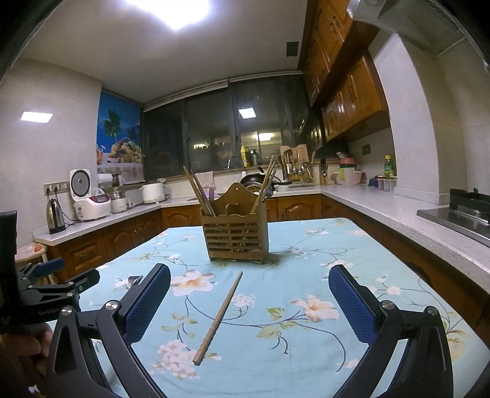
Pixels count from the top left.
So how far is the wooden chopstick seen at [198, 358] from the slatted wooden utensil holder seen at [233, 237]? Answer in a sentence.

The 3D distance between the wooden chopstick seen at [198, 358] and the slatted wooden utensil holder seen at [233, 237] comes to 285 millimeters.

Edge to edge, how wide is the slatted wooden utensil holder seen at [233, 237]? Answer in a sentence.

The width of the slatted wooden utensil holder seen at [233, 237] is 153 millimeters.

